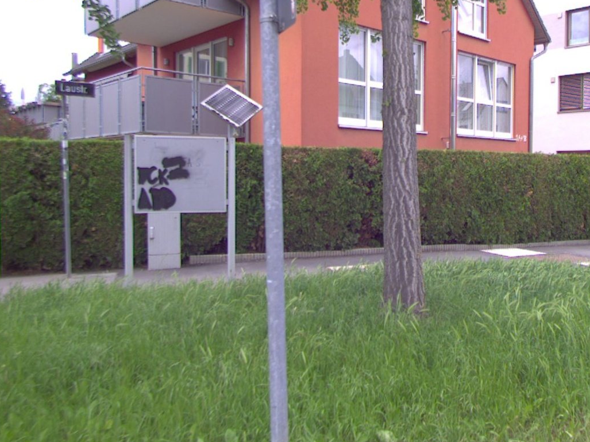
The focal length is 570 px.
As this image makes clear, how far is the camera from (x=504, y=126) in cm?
1682

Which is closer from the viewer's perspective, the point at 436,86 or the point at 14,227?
the point at 14,227

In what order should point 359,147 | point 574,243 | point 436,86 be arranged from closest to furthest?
point 574,243 < point 359,147 < point 436,86

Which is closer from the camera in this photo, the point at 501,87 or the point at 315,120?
the point at 315,120

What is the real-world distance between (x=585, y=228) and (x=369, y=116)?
532 cm

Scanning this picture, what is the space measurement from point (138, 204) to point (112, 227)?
9.26ft

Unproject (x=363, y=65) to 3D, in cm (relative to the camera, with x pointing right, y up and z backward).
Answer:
(161, 351, -1310)

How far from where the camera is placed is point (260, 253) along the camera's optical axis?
965 centimetres

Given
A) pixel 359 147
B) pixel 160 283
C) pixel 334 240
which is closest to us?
pixel 160 283

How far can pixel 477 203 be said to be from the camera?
411 inches

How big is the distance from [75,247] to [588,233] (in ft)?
32.2

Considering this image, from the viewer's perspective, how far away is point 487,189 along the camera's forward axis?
10.5 metres

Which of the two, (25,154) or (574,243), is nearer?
(25,154)

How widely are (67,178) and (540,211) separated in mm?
8408

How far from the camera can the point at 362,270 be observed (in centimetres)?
675

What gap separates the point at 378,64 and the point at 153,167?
8.37 meters

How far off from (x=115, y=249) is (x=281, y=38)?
7321 millimetres

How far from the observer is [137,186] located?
6.57 m

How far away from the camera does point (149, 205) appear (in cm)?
660

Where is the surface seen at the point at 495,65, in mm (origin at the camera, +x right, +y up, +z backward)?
(5899, 4389, -15952)

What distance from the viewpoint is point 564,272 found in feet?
20.1

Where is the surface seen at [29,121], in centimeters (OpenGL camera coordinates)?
(-753, 279, -1754)

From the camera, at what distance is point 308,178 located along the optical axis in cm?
967
